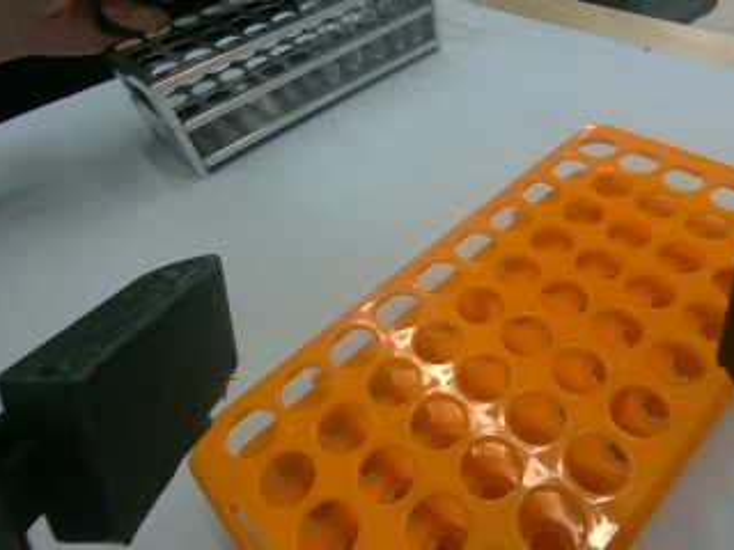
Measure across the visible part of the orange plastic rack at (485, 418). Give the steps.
Actual span ≈ 12.5 cm
Edge pixels: (433, 246), (646, 516)
Span in pixels = √((646 - 433)² + (516 - 246)²) = 344 px
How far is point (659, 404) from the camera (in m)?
0.16
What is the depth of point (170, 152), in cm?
39.1
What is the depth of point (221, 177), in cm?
36.1
